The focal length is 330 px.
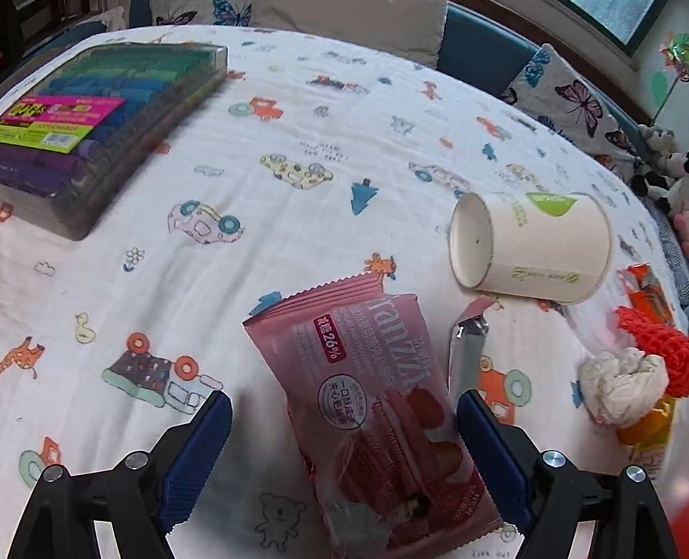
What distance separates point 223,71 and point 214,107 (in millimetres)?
49

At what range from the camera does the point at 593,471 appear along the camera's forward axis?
0.451 ft

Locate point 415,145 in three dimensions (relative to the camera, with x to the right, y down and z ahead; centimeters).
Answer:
(5.7, -11.0, 24.6)

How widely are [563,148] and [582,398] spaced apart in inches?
14.28

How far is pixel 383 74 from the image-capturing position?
0.314 metres

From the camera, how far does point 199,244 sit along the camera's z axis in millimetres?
163

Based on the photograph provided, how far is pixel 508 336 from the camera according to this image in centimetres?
17.2

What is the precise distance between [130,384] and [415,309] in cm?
12.7

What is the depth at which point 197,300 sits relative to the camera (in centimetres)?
14.7

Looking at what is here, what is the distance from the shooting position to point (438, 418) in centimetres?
10.2

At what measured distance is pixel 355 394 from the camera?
104 millimetres

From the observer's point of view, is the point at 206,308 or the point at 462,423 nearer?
the point at 462,423

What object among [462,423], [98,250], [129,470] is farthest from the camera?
[98,250]

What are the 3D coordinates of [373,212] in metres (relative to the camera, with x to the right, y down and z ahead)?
(0.018, -0.042, 0.198)

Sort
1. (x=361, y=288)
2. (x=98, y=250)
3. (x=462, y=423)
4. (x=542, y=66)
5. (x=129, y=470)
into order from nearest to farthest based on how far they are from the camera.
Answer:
1. (x=129, y=470)
2. (x=462, y=423)
3. (x=361, y=288)
4. (x=98, y=250)
5. (x=542, y=66)

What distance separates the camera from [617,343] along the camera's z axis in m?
0.196

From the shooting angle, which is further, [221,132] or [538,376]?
[221,132]

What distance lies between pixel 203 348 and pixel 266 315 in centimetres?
3.9

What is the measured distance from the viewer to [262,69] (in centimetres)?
27.3

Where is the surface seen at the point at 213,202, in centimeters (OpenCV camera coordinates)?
(-7.7, -4.7, 18.0)

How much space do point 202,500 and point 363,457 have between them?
71mm

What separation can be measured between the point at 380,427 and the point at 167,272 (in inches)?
5.01

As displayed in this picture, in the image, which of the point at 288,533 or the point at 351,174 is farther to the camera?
the point at 351,174
